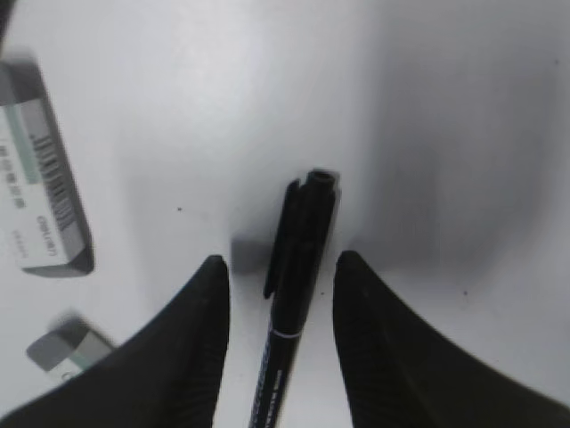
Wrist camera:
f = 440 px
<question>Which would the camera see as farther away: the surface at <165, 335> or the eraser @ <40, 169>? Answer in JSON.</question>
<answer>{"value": "eraser @ <40, 169>"}</answer>
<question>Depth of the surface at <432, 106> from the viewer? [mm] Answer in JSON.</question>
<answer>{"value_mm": 106}</answer>
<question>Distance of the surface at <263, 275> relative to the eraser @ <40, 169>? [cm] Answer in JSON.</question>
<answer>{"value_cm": 6.3}</answer>
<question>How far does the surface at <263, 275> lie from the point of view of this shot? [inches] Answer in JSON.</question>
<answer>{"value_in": 5.0}</answer>
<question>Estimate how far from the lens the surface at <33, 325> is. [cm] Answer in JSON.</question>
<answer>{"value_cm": 13.6}</answer>
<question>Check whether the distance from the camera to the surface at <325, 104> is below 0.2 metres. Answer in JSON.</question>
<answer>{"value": true}</answer>
